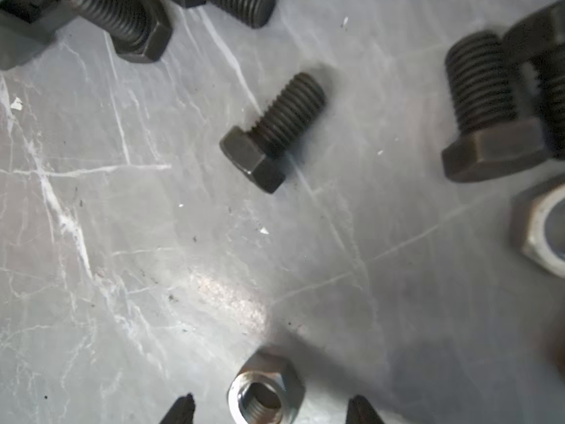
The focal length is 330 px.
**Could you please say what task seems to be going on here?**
Picking up or sorting metal fasteners.

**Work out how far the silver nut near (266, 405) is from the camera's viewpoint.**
approx. 0.116 m

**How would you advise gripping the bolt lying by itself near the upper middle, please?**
Close the fingers across its shaft, then lift gently.

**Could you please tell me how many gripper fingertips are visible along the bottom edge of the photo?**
Two gripper fingertips are visible along the bottom edge.

